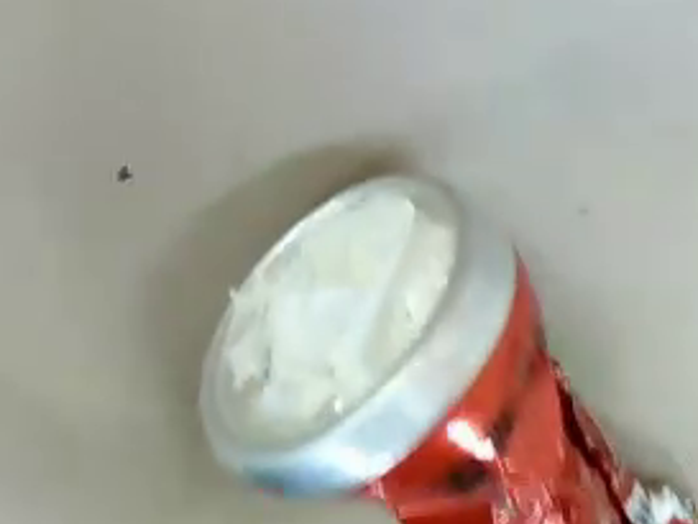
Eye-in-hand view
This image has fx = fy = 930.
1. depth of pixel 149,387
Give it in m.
About 0.152 meters.
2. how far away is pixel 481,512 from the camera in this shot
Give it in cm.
About 11.8 centimeters.
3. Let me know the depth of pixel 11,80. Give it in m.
About 0.129 meters.
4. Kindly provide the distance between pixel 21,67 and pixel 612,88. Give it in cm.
About 9.3 centimeters.
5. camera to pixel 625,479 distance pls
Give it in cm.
About 15.7 centimeters.
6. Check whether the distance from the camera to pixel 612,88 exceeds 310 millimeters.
No.
